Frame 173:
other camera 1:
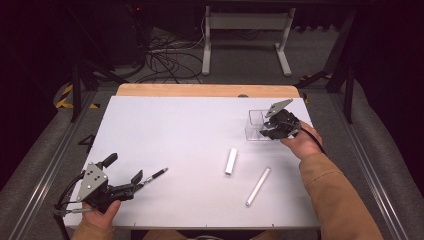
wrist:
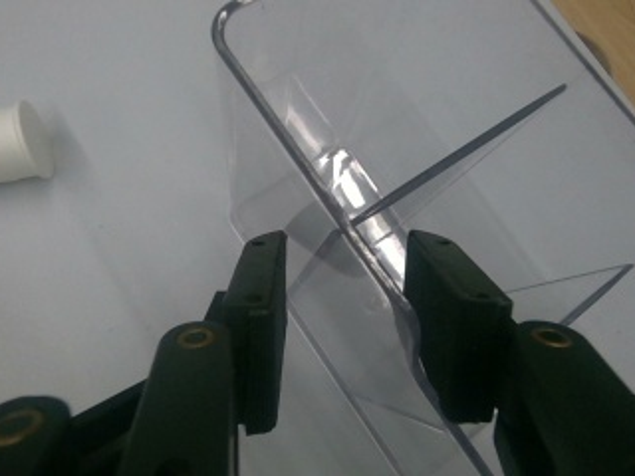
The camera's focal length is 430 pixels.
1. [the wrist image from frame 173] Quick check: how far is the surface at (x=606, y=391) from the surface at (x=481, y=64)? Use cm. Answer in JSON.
{"estimate_cm": 20.2}
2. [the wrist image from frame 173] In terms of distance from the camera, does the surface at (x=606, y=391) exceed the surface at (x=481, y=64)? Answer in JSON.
{"estimate": false}
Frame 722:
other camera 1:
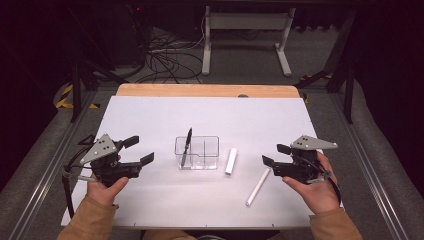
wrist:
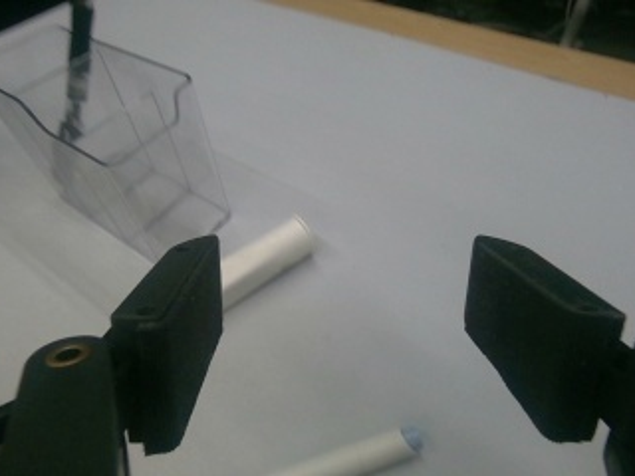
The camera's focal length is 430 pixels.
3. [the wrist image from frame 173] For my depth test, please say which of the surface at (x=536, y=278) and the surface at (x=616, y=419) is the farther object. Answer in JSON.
{"estimate": "surface at (x=536, y=278)"}
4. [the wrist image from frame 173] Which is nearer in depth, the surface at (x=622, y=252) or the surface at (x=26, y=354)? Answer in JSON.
{"estimate": "surface at (x=26, y=354)"}
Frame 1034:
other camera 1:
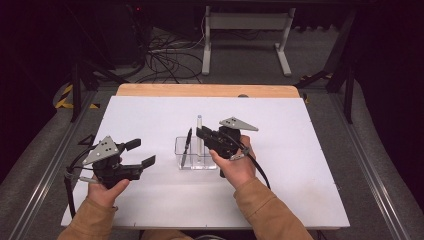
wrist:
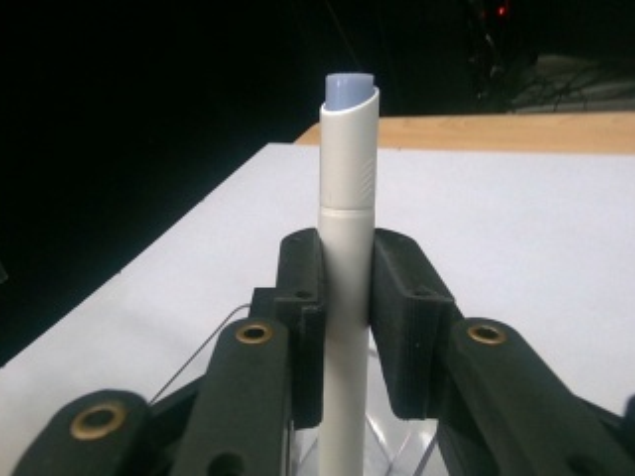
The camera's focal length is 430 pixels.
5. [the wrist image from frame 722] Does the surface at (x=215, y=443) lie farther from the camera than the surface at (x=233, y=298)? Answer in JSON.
{"estimate": false}
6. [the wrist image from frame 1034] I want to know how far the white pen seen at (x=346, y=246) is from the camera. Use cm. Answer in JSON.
{"estimate_cm": 8.6}
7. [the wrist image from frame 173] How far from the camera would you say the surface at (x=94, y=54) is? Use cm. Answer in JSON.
{"estimate_cm": 17.4}
